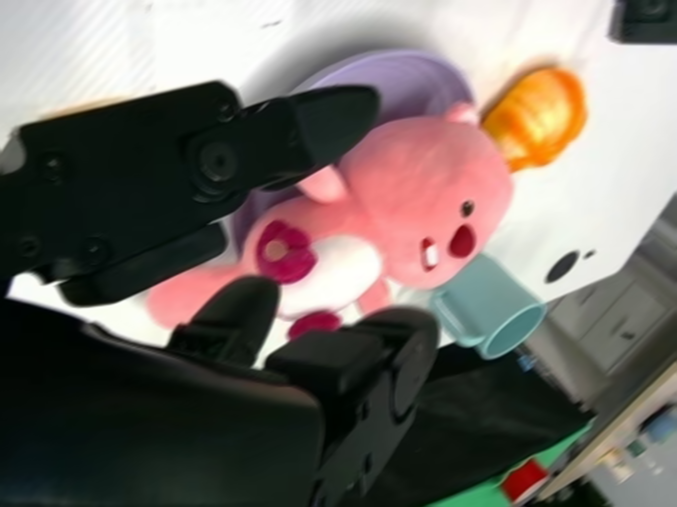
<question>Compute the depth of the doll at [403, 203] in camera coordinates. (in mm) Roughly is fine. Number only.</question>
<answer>318</answer>
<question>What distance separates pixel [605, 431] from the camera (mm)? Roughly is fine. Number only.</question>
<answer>2112</answer>
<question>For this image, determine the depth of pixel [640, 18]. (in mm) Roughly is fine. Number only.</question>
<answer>218</answer>
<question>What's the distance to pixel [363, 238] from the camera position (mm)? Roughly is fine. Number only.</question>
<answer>322</answer>
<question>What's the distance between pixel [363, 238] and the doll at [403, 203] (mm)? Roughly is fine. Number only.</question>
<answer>31</answer>
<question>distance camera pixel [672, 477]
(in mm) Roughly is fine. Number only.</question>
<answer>2239</answer>
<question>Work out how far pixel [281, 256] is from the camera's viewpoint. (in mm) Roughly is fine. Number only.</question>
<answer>295</answer>
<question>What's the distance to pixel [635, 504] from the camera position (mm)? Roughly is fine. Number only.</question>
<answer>2387</answer>
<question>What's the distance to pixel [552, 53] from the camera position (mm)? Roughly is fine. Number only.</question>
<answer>432</answer>
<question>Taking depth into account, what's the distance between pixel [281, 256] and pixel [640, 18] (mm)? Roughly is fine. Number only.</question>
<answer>192</answer>
